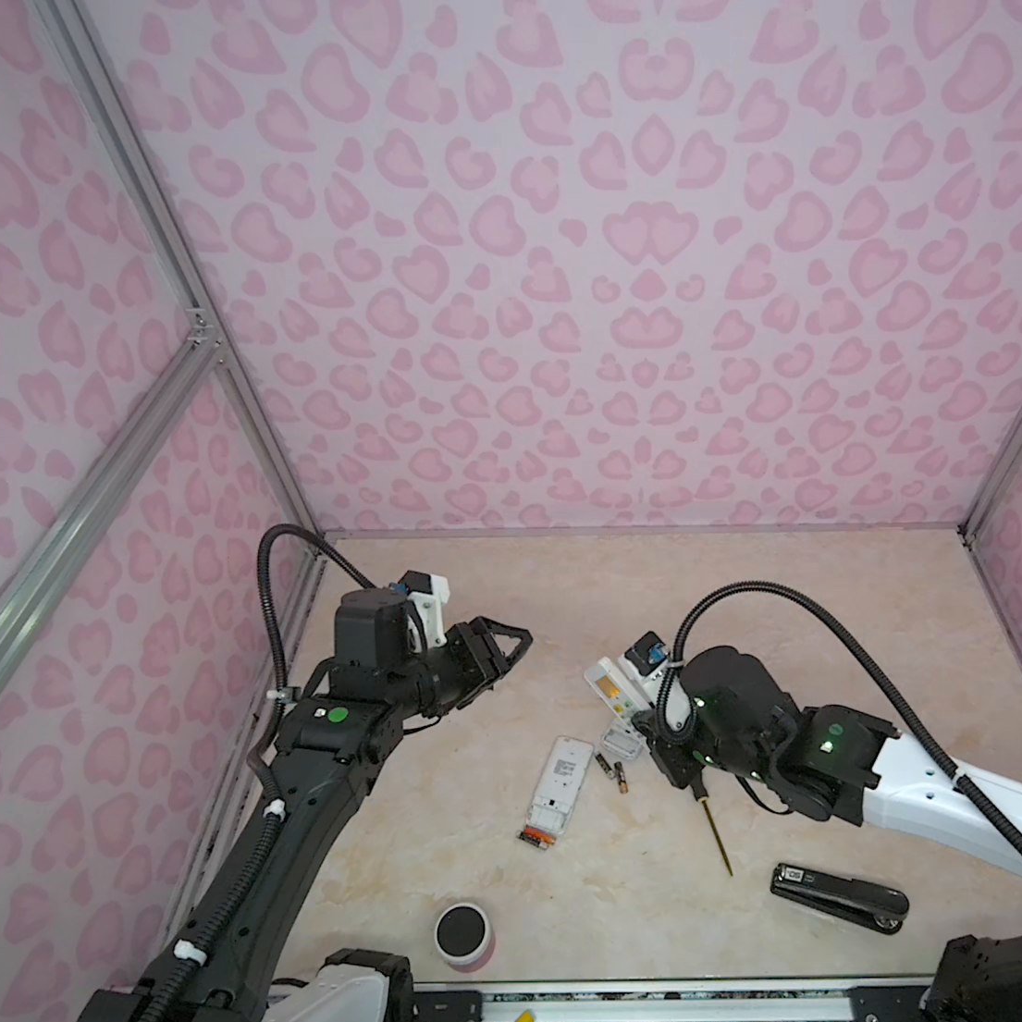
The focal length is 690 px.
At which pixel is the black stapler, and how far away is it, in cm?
(880, 908), 79.4 cm
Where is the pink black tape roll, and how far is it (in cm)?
(463, 935), 76.6 cm
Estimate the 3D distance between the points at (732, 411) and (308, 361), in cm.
63.6
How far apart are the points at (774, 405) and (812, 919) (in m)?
0.73
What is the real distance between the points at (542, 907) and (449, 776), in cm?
21.4
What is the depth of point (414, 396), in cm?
105.5
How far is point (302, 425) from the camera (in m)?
1.08
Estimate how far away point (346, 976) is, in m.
0.62
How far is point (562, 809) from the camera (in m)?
0.90
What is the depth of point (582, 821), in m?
0.90
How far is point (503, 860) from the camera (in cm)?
87.1
